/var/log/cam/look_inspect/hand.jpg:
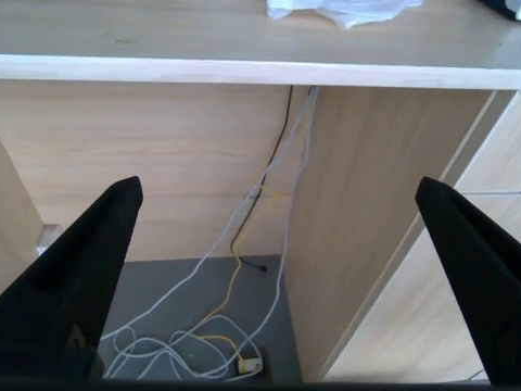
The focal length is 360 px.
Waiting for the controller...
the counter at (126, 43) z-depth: 276 millimeters
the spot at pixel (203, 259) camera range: 1249 millimeters
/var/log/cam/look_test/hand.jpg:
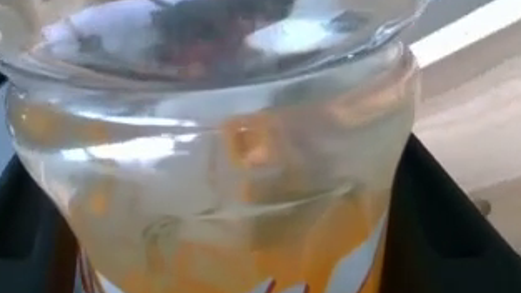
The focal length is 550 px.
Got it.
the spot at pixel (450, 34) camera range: 452 millimeters
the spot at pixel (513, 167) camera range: 549 millimeters
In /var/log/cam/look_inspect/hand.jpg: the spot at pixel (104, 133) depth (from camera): 865 millimeters
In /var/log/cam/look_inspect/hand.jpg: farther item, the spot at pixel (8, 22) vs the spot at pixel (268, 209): the spot at pixel (268, 209)
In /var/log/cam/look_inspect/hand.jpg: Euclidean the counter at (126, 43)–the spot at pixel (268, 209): 864 millimeters
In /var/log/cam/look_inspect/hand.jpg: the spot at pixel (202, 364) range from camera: 1033 millimeters
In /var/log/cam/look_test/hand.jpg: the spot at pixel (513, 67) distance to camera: 507 millimeters
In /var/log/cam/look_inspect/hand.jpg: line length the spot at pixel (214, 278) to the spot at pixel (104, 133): 591 millimeters
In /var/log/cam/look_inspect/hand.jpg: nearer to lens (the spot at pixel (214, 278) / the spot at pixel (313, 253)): the spot at pixel (313, 253)
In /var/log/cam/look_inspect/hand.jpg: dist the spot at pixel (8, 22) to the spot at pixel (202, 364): 976 millimeters
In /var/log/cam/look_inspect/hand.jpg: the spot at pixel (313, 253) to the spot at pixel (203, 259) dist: 490 millimeters
